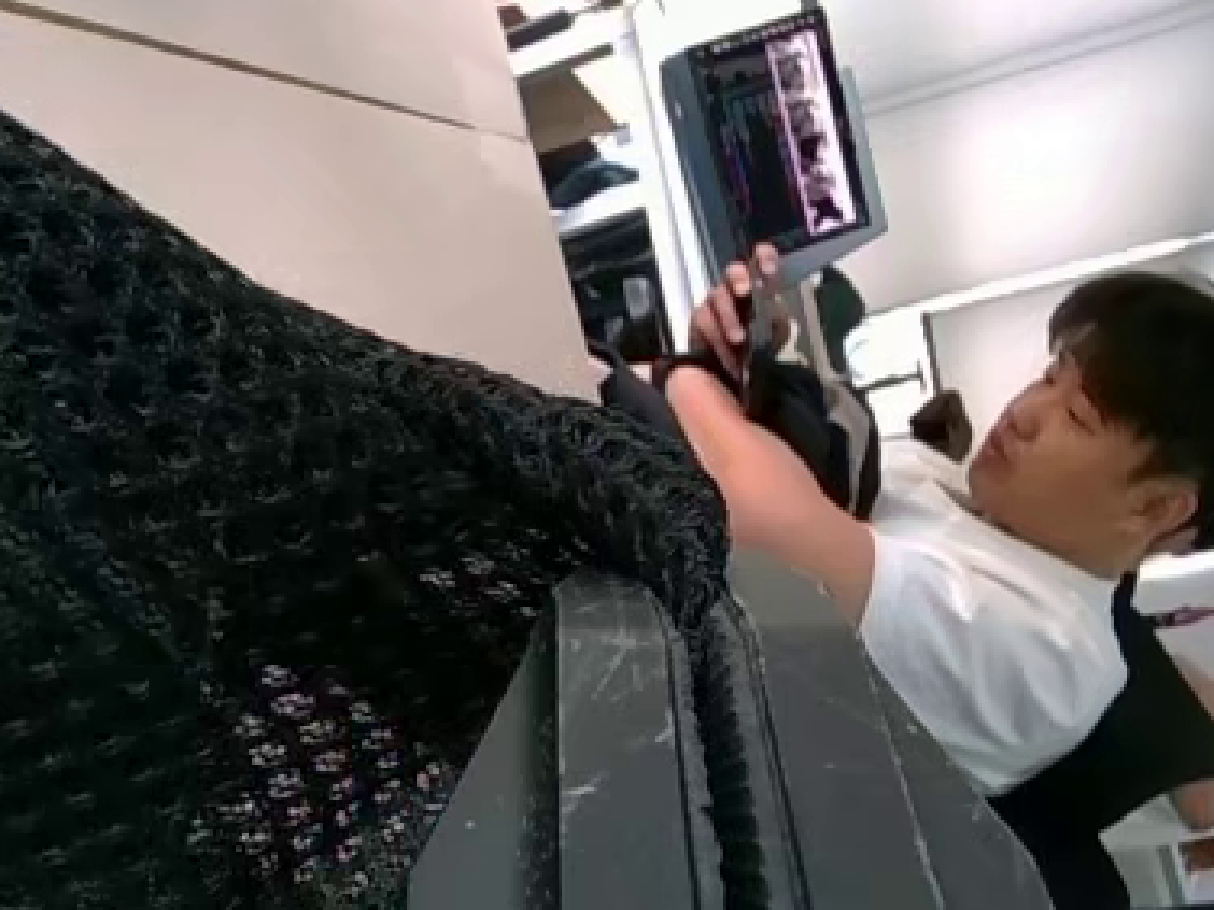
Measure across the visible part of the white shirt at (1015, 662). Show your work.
Real size ~ 20.8 cm
Endpoints: (875, 555), (1093, 722)
Apparent size = sqrt((1093 - 875)**2 + (722 - 555)**2) = 275 px
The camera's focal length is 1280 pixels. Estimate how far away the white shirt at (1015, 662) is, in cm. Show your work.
Depth = focal length * real size / apparent size = 1280 * 20.8 / 275 = 96.8 cm
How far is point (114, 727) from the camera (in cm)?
8.9
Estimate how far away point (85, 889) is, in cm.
9.1
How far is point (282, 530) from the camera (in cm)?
9.6
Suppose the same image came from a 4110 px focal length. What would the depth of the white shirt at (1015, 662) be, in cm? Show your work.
Depth = focal length * real size / apparent size = 4110 * 20.8 / 275 = 310.9 cm
